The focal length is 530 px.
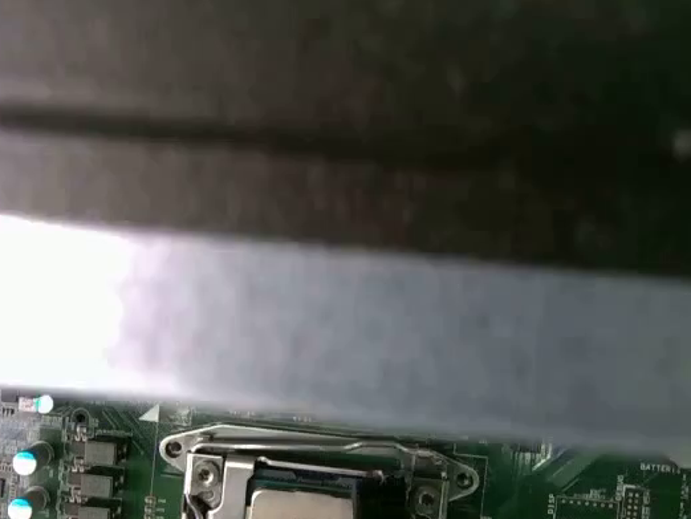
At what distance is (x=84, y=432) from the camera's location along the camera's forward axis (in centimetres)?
16.8

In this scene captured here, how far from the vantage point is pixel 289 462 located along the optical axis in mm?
164

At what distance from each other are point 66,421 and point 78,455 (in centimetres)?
1.2

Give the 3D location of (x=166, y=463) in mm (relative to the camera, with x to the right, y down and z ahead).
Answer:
(-58, 67, 167)

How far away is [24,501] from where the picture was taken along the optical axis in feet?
0.520

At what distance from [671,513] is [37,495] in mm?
205

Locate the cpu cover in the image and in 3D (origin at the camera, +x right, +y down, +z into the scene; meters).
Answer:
[215, 505], at (-0.041, 0.078, 0.162)

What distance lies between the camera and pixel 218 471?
0.161 metres

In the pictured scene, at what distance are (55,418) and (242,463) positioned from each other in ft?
0.212

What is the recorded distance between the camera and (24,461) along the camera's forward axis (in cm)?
15.9

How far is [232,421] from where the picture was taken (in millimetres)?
167

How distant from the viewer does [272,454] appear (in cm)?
16.4

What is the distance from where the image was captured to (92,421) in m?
0.168

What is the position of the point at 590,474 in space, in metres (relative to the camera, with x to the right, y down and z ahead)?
(0.079, 0.069, 0.166)
